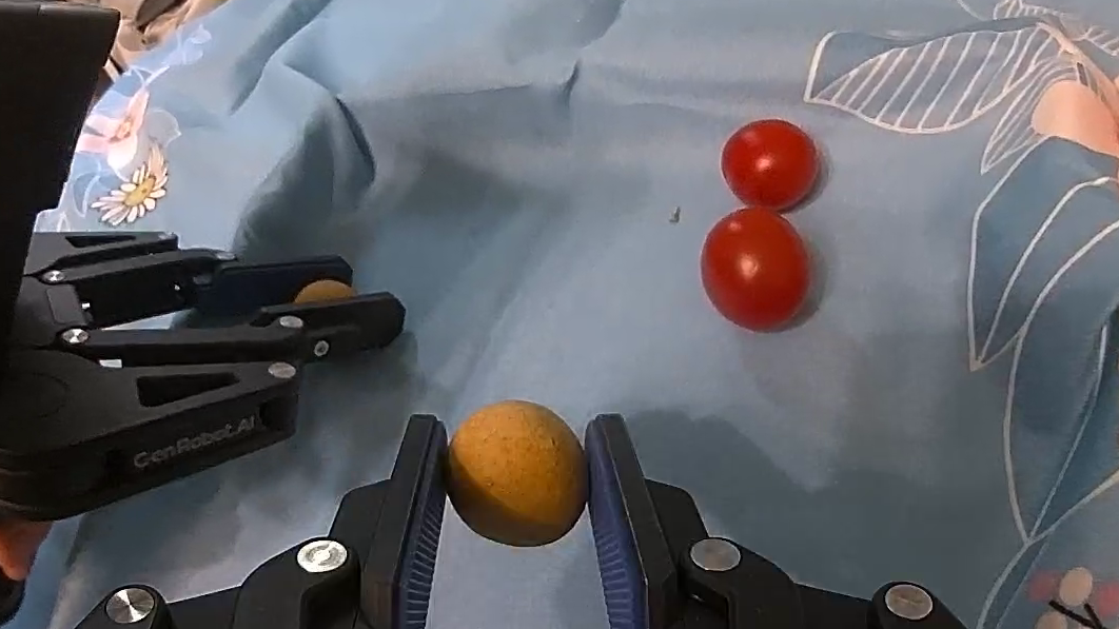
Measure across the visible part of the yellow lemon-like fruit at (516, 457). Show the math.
Real size ≈ 2.6 cm
Edges: (516, 400), (516, 546)
Apparent size = 546 - 400 = 146 px
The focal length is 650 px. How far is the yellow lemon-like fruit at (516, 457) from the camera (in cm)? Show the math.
Depth = focal length × real size / apparent size = 650 × 2.6 / 146 = 11.6 cm
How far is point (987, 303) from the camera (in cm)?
14.0
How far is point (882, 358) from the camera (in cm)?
15.0
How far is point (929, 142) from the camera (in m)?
0.17
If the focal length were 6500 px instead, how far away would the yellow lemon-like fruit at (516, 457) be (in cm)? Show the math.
Depth = focal length × real size / apparent size = 6500 × 2.6 / 146 = 115.8 cm
